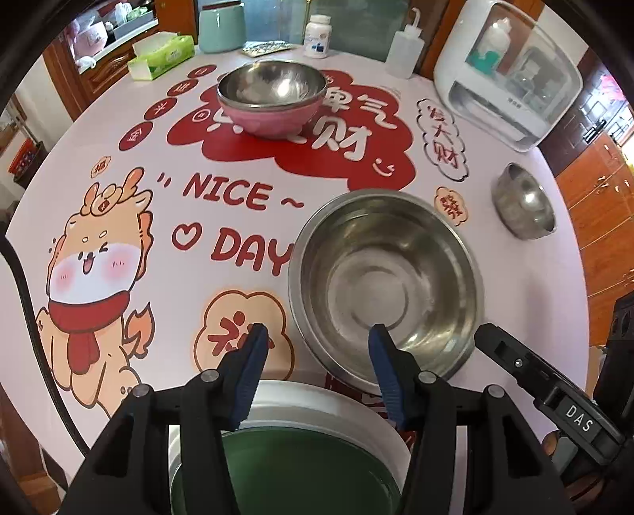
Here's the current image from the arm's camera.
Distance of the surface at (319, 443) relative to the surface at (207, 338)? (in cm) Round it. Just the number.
11
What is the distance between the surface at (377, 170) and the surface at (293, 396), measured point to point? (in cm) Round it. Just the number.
24
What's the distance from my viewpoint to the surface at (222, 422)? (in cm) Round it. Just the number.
6
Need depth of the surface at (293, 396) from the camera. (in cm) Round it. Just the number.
15
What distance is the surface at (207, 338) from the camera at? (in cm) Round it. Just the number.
17
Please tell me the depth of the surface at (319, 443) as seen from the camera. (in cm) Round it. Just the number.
13
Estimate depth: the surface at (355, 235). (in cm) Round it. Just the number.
19
